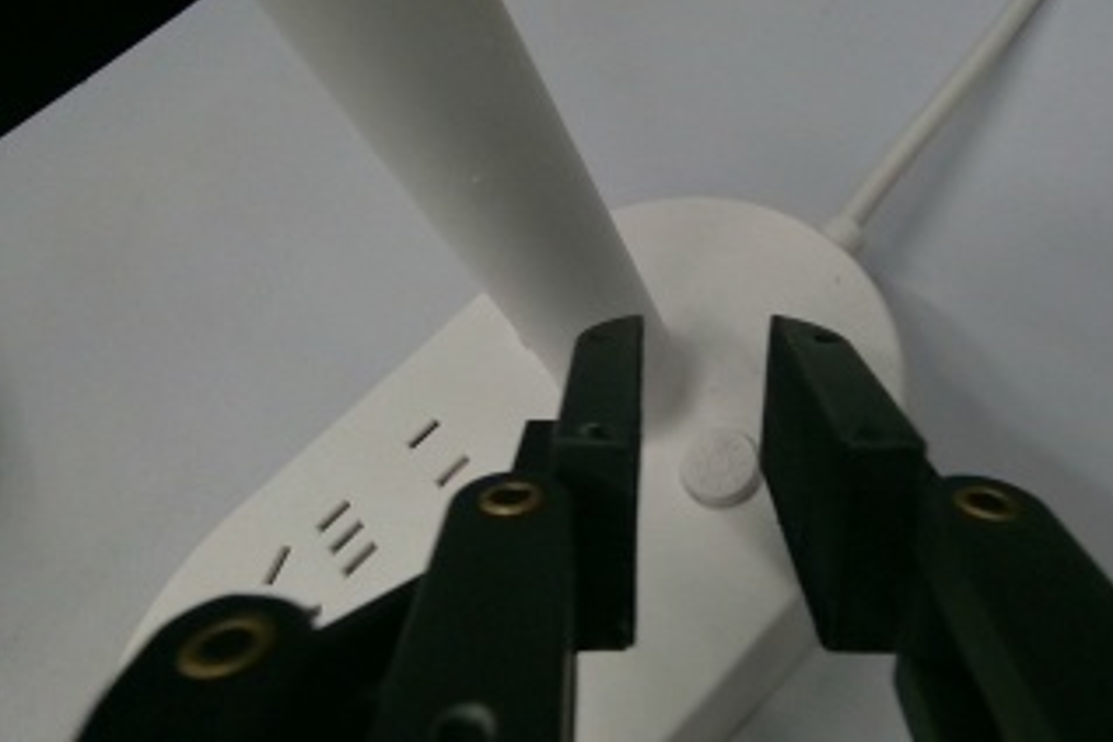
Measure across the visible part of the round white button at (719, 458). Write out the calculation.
Actual size: about 1.4 cm
Edges: (719, 428), (719, 505)
Size in pixels = 505 - 428 = 77 px
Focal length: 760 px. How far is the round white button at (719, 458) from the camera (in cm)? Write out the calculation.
Depth = focal length * actual size / size in pixels = 760 * 1.4 / 77 = 13.8 cm
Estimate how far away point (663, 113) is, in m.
0.239
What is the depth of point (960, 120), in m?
0.201
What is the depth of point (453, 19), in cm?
7.8
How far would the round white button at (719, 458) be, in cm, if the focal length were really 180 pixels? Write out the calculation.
Depth = focal length * actual size / size in pixels = 180 * 1.4 / 77 = 3.3 cm
